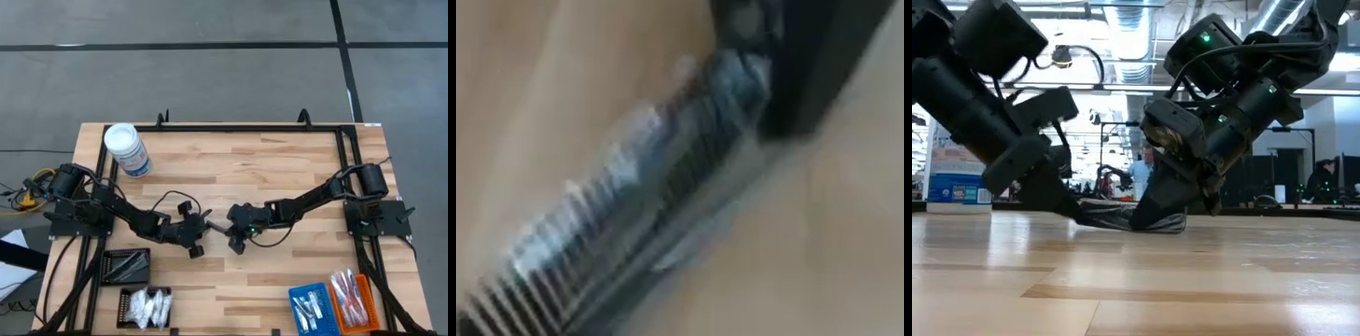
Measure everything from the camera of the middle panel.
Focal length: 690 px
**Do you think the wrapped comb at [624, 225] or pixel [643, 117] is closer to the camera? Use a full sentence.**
When the wrapped comb at [624, 225] and pixel [643, 117] are compared by distance to the camera, the closer is the wrapped comb at [624, 225].

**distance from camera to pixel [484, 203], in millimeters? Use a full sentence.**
Pixel [484, 203] is at a depth of 131mm.

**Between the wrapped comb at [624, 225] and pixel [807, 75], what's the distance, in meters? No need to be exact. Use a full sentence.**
The vector from the wrapped comb at [624, 225] to pixel [807, 75] has a length of 0.04m.

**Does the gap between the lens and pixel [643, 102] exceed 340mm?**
no

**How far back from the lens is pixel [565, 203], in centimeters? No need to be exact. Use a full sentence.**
The distance between the lens and pixel [565, 203] is 12cm.

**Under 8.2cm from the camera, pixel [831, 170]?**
no

